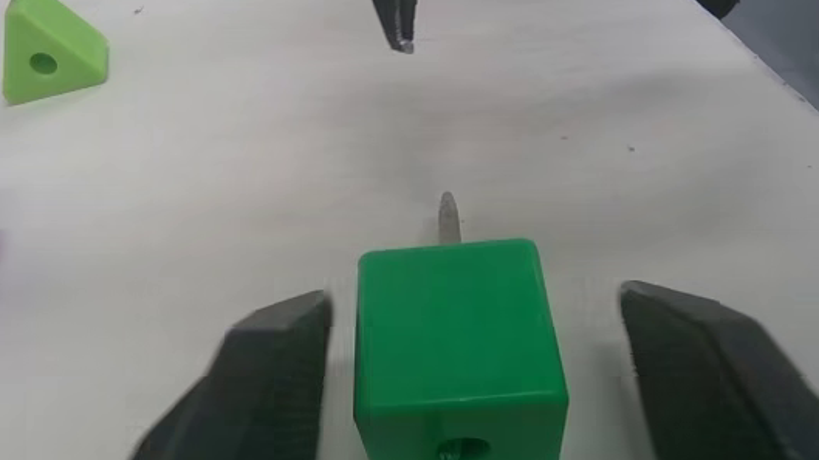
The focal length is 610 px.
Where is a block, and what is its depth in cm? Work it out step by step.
Pixel: (459, 353)
Edge pixels: (355, 375), (559, 361)
Apparent size = √((559 − 355)² + (375 − 361)²) = 204 px
Physical size ≈ 2.8 cm
Distance from the camera = focal length × physical size ÷ apparent size = 610 × 2.8 ÷ 204 = 8.4 cm
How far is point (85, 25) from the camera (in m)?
0.216
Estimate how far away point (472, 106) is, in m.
0.174
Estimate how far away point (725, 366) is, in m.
0.068
